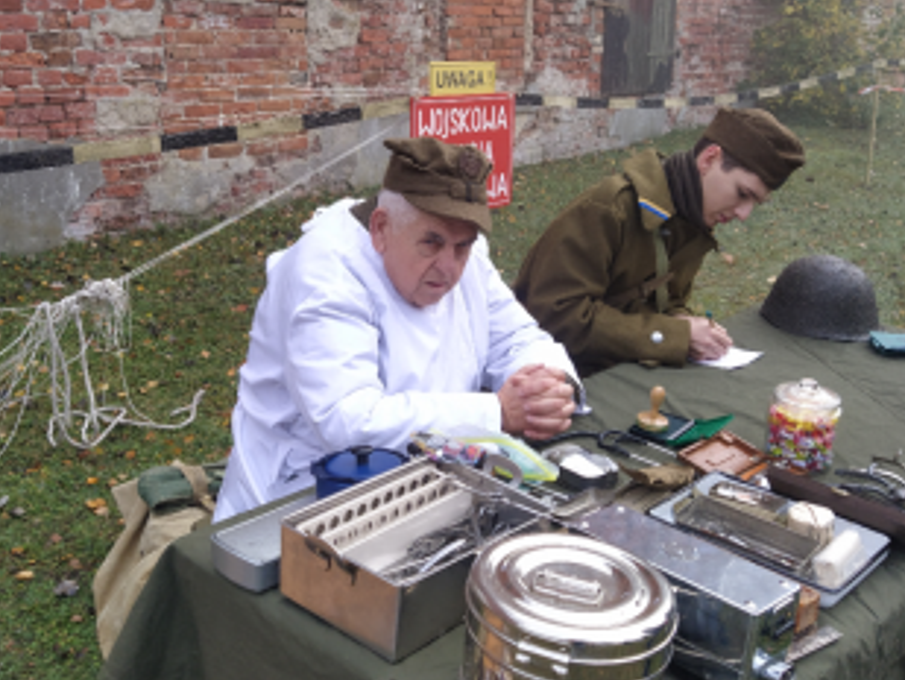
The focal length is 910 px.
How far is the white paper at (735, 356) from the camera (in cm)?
304.9
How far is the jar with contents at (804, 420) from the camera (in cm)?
222.8
